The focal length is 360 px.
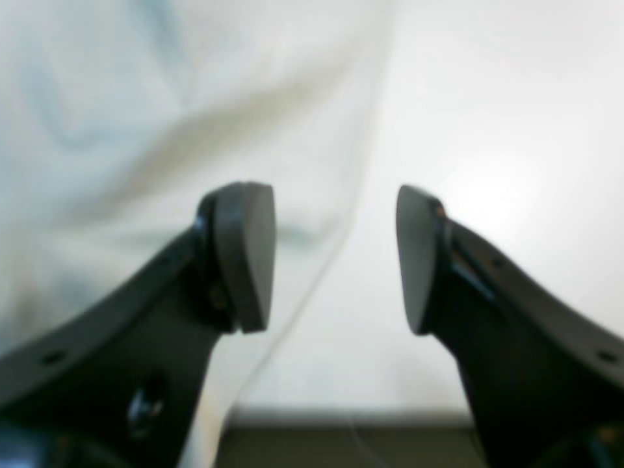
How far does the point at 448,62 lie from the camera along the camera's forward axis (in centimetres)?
23.3

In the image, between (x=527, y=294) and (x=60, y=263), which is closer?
(x=527, y=294)

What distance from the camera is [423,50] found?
0.232 meters

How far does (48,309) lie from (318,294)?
14.1 cm

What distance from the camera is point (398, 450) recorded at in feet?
0.653

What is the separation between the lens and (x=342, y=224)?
21.2cm

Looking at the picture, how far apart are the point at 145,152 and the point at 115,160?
0.017 meters

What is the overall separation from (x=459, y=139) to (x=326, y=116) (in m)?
0.089

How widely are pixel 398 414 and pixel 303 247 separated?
0.111 metres

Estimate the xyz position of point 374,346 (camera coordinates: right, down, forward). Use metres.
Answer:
(0.037, 0.066, 0.207)

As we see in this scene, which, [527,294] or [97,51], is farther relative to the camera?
[97,51]

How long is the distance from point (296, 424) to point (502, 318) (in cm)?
16.5

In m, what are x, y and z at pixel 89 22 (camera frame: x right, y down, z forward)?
(-0.128, -0.122, 0.213)

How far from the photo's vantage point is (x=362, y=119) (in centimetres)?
22.2

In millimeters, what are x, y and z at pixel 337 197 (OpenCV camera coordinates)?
(15, -22, 214)

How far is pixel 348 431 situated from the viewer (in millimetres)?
198

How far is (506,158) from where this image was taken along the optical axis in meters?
0.230

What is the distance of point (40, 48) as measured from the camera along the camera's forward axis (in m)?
0.209

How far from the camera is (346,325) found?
207 mm

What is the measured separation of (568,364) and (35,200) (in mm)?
241
